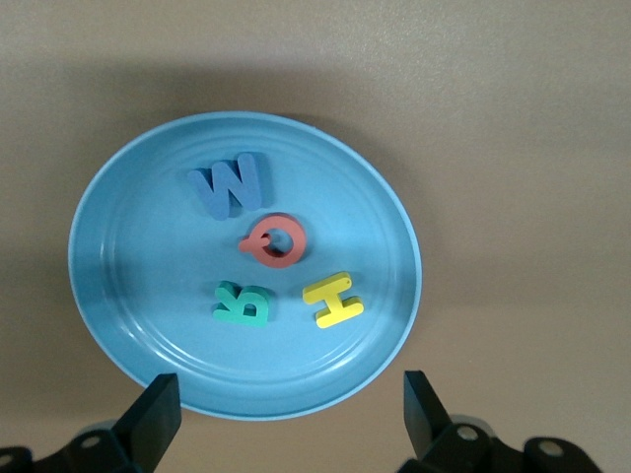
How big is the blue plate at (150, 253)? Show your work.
Physical span ≈ 19.2 cm
Edges: (69, 266), (420, 266)
Span in pixels = 420 - 69 = 351 px
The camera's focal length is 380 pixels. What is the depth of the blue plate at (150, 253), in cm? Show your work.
Depth = focal length · physical span / span in pixels = 380 · 19.2 / 351 = 20.8 cm
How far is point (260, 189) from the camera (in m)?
0.209
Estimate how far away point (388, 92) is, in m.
0.199
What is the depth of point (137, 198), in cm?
21.2
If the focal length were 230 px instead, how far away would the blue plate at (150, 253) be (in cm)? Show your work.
Depth = focal length · physical span / span in pixels = 230 · 19.2 / 351 = 12.6 cm
